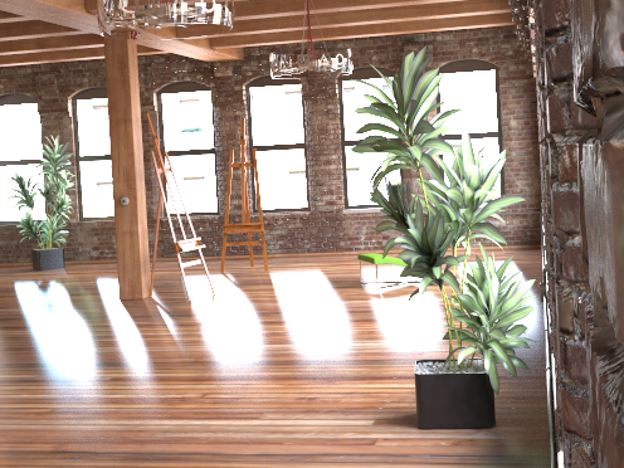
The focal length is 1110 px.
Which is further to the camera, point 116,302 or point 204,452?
point 116,302

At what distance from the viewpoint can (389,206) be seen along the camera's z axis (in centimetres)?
627

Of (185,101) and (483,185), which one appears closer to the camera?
(483,185)

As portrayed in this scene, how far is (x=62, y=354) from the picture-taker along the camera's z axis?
926 centimetres

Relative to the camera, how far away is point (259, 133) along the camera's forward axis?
1749cm

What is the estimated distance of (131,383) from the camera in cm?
788

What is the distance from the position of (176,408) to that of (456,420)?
185 centimetres

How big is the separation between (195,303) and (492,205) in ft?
21.9

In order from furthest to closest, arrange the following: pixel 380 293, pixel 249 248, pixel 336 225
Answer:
pixel 336 225 > pixel 249 248 > pixel 380 293

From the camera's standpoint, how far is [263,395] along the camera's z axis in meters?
7.26

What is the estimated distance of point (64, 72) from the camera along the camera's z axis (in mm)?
17807

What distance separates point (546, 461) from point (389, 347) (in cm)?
338

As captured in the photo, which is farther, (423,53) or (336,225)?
(336,225)

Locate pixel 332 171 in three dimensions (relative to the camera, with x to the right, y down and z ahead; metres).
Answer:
(0.31, -0.96, 17.11)

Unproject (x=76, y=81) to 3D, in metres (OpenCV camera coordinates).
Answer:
(-3.81, -2.47, 17.79)

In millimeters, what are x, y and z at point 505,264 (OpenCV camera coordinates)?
(1106, 175, 6463)

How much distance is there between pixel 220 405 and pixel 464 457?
76.5 inches

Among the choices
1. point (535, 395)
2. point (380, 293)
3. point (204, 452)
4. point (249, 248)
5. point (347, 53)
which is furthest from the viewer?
point (249, 248)

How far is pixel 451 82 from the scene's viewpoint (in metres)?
16.8

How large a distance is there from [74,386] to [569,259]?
6.56 m

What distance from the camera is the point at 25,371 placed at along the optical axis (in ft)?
28.0

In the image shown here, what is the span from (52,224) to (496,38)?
7661 millimetres

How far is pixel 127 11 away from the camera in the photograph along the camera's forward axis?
242 inches
